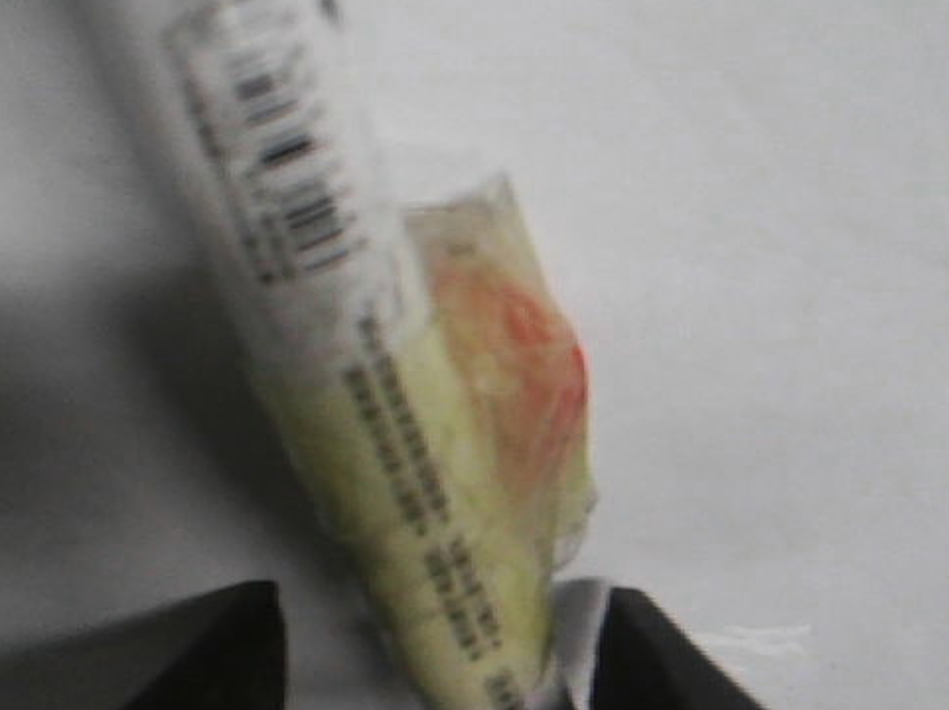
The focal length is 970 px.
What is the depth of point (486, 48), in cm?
8.9
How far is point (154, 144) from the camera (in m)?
0.089
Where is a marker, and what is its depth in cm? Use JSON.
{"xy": [223, 34], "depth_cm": 6.4}
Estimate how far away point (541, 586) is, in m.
0.094
